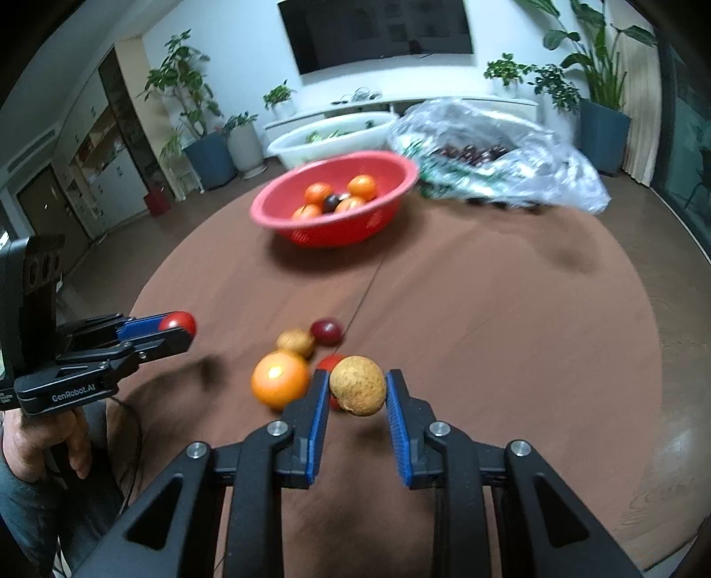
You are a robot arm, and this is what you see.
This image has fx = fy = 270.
What's the camera's distance to point (241, 186)? [mm] No need to be exact. Tell me briefly. The depth of point (241, 186) is 2031 millimetres.
Estimate, in the real 3D scene, the distance from point (241, 186) to point (564, 406). [mm] No need to be exact. Tell me briefly. Between point (241, 186) and point (564, 406), the distance is 2484 millimetres.
How far back from the lens is point (217, 264)? [mm] No need to be exact. Tell me briefly. The camera depth at point (217, 264) is 329 millimetres.
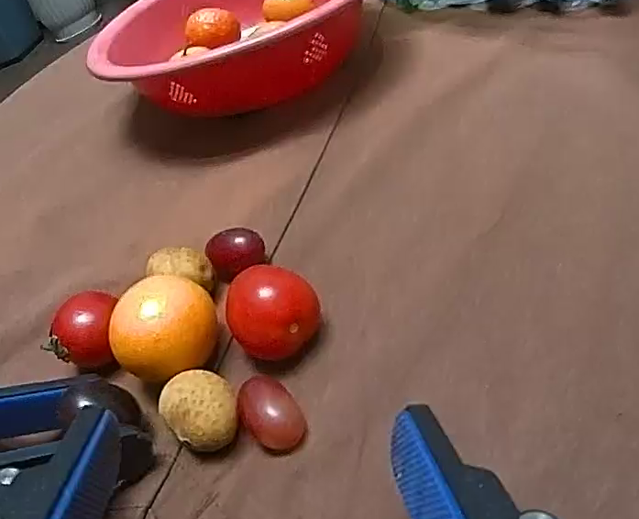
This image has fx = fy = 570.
What's the camera's distance to point (78, 517)? [mm] No need to be exact. Tell me briefly. The depth of point (78, 517) is 84 millimetres.
Estimate, in the real 3D scene, the distance from point (78, 517) to point (290, 106). [mm] No need to be exact. Tell me briefly. Between point (78, 517) and point (290, 106), the distance is 266 millimetres.
How far back from the lens is point (94, 4)? [mm] No need to be exact. Tell me briefly. The camera depth at point (94, 4) is 2195 millimetres.
